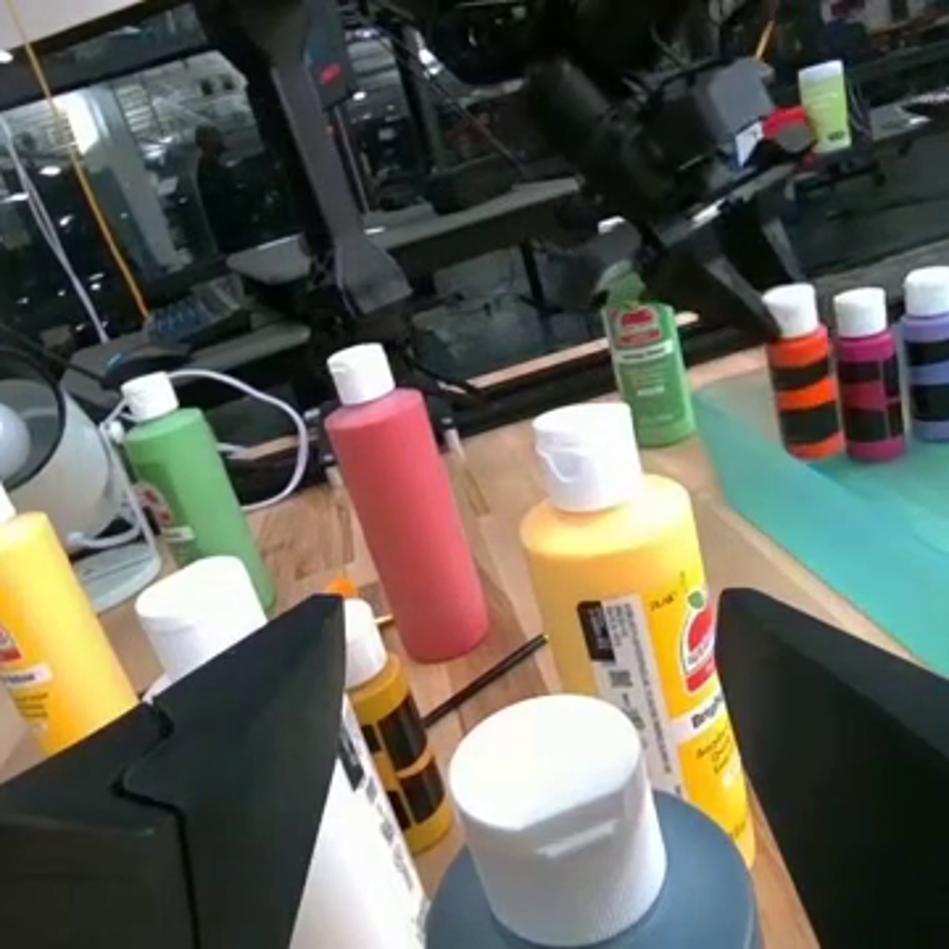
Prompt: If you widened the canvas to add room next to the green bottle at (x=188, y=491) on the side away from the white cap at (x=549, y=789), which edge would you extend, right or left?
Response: Left.

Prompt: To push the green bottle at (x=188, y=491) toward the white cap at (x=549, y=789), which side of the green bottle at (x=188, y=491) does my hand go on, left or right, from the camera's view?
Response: Left.

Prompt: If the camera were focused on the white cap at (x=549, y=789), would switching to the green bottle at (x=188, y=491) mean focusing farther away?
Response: Yes.

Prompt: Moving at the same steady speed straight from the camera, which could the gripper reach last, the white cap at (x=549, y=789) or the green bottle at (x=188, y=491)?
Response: The green bottle.

